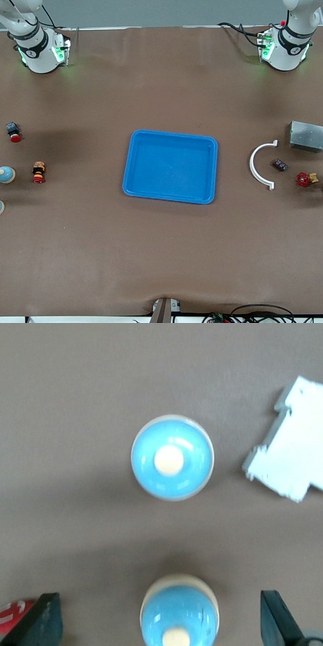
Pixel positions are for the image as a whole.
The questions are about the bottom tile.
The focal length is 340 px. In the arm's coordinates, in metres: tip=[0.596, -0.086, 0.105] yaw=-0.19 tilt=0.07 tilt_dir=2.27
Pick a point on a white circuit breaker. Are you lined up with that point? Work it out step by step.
White circuit breaker: at (309, 451)
Where the gripper would land: (175, 538)
Offset right in the picture ≈ 0.094 m
Offset up in the picture ≈ 0.069 m
Picture right, in the arm's axes = (cos(yaw), sin(yaw)) = (cos(-0.19), sin(-0.19)) = (0.982, -0.189)
Picture up, in the arm's axes = (-sin(yaw), cos(yaw)) = (0.189, 0.982)
Move = offset right * picture right + offset up * picture up = 0.094 * (0.982, -0.189) + 0.069 * (0.189, 0.982) = (0.105, 0.050) m
Target = tip + move = (0.596, -0.086) + (0.105, 0.050) = (0.701, -0.036) m
Distance to move = sqrt(0.105^2 + 0.050^2) = 0.116 m
Lined up (within 0.02 m)? 0.116 >= 0.02, so no
